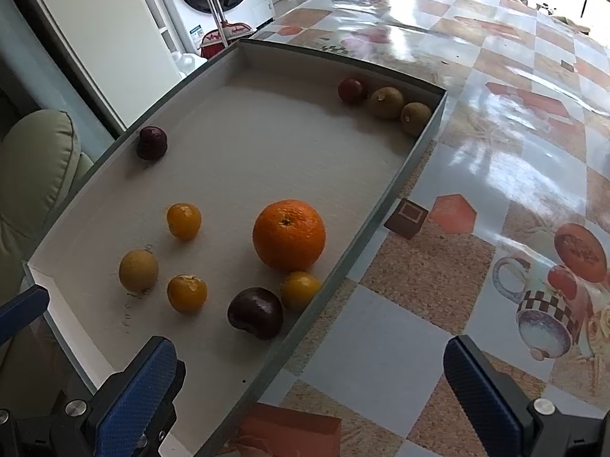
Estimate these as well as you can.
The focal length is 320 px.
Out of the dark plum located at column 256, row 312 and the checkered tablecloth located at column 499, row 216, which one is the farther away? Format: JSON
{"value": "checkered tablecloth"}
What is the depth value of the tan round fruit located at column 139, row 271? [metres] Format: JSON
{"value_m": 0.173}
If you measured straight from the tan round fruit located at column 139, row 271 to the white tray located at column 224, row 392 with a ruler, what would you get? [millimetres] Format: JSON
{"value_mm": 87}
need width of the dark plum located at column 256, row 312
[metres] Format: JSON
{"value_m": 0.028}
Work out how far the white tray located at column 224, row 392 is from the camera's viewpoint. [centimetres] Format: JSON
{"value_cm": 15.8}
